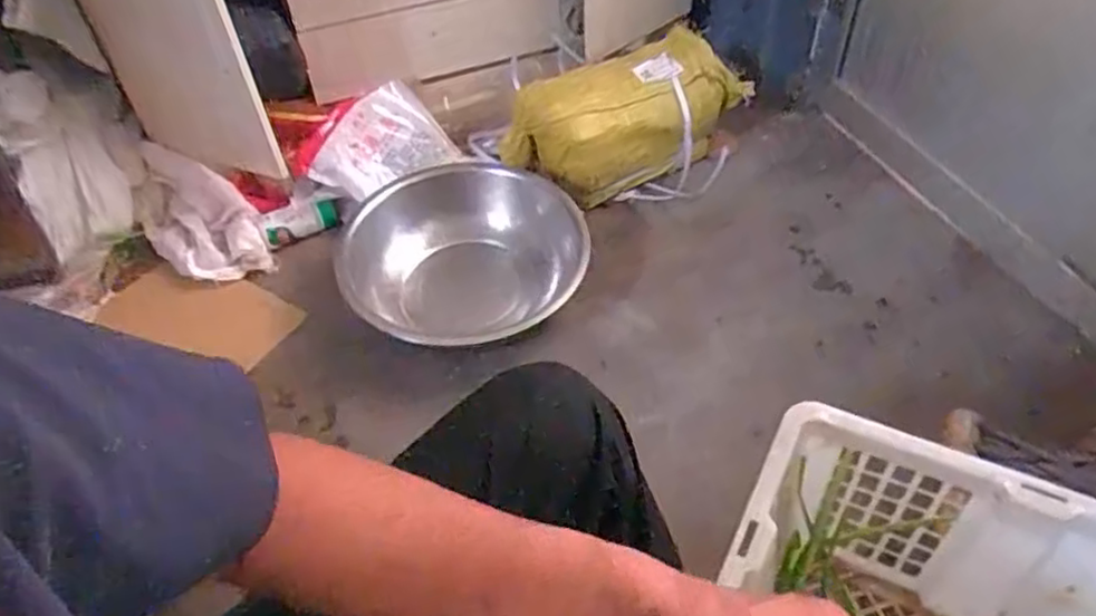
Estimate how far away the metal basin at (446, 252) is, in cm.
116.0
